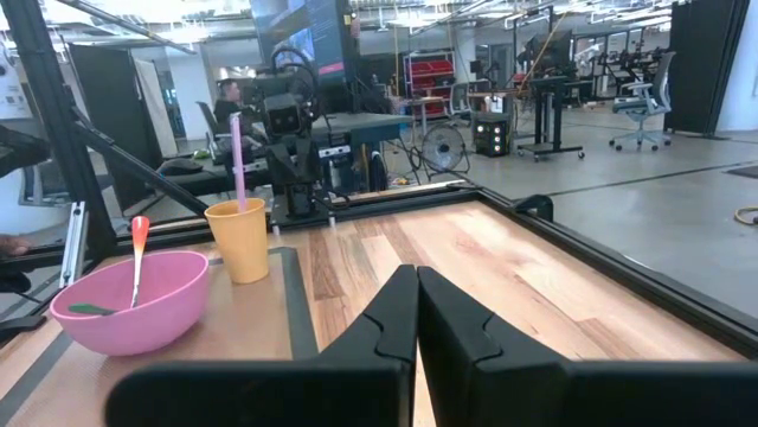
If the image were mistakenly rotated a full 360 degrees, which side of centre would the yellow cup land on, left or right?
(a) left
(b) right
(a) left
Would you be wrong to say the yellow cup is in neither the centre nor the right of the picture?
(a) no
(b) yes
(a) no
